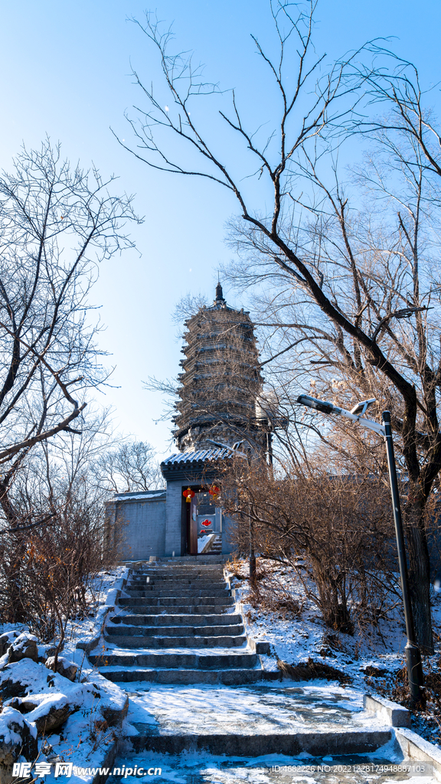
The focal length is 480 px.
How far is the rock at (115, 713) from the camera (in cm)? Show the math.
Opposite edges: (99, 711), (128, 701)
True size ≈ 26.0 cm
Size in the image = √((128 - 99)² + (711 - 701)²) = 31 px
Depth = focal length × true size / size in the image = 480 × 26.0 / 31 = 402.6 cm
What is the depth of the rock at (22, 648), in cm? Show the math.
Opposite edges: (7, 650), (37, 650)
True size ≈ 27.1 cm
Size in the image = 37 - 7 = 30 px
Depth = focal length × true size / size in the image = 480 × 27.1 / 30 = 433.6 cm
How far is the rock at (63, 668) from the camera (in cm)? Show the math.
Opposite edges: (47, 658), (76, 674)
True size ≈ 29.5 cm
Size in the image = √((76 - 47)² + (674 - 658)²) = 33 px
Depth = focal length × true size / size in the image = 480 × 29.5 / 33 = 429.1 cm
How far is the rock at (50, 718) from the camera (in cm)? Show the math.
Opposite edges: (30, 721), (70, 712)
True size ≈ 30.3 cm
Size in the image = √((70 - 30)² + (721 - 712)²) = 41 px
Depth = focal length × true size / size in the image = 480 × 30.3 / 41 = 354.7 cm
